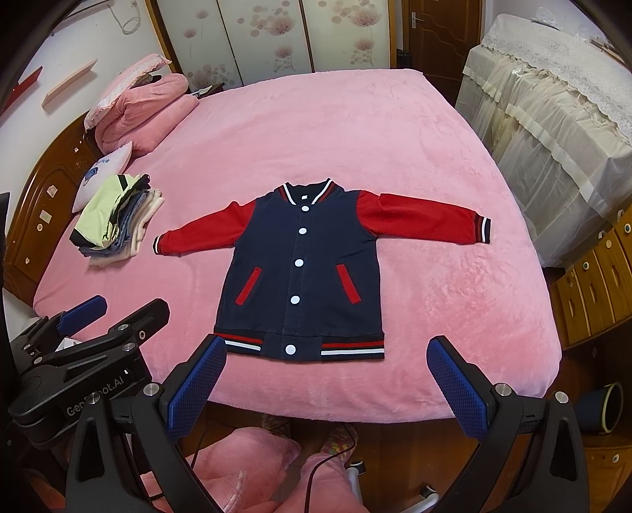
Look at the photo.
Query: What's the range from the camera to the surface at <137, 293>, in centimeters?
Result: ~66.7 cm
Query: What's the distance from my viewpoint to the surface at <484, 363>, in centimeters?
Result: ~39.5 cm
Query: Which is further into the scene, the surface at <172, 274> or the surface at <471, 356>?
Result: the surface at <172, 274>
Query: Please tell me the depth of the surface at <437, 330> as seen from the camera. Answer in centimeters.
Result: ~46.1 cm
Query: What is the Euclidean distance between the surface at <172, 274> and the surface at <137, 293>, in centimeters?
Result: ~17.1 cm
